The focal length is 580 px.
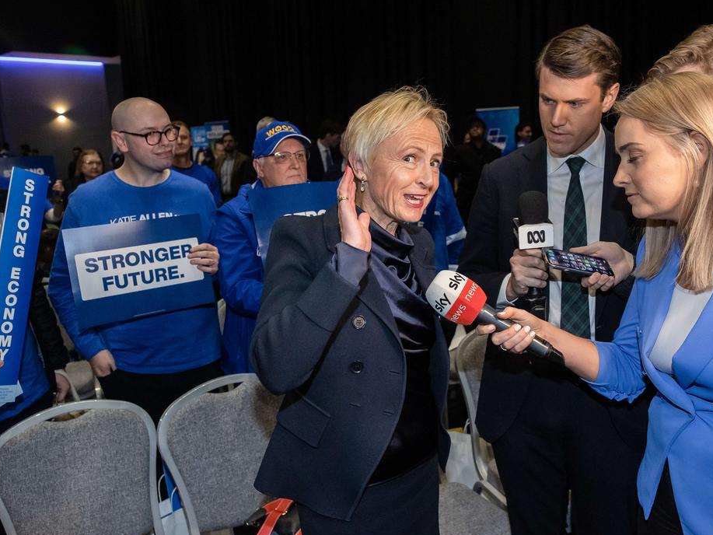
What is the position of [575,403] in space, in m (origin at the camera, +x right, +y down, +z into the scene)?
(0.69, 0.43, 1.84)

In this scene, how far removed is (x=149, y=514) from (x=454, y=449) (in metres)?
1.41

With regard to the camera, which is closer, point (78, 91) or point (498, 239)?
point (498, 239)

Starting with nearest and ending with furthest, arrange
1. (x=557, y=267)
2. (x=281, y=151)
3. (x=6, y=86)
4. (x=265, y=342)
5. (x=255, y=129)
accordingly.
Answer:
1. (x=265, y=342)
2. (x=557, y=267)
3. (x=281, y=151)
4. (x=255, y=129)
5. (x=6, y=86)

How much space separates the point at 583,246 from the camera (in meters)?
1.77

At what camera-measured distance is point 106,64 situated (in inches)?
712

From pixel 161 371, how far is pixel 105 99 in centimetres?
1798

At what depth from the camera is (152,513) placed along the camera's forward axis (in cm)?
213

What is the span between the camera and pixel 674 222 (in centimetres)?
147

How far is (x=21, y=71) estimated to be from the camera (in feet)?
54.5

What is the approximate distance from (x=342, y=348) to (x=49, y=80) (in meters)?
19.1

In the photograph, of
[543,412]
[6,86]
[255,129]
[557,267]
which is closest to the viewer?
[557,267]

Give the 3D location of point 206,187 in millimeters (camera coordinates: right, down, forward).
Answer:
(-760, -404, 2915)

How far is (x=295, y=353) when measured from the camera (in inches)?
49.4

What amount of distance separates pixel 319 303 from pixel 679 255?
907 mm

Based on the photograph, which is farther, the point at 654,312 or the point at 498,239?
the point at 498,239

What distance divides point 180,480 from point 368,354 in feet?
3.57

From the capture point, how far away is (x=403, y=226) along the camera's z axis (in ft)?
5.75

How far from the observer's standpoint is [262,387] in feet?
7.40

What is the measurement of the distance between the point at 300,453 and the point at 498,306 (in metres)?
0.85

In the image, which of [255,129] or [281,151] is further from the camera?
[255,129]

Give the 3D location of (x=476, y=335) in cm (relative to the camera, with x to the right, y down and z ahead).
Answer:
(55, 31, 267)

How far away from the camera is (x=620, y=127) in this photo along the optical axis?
1.41m
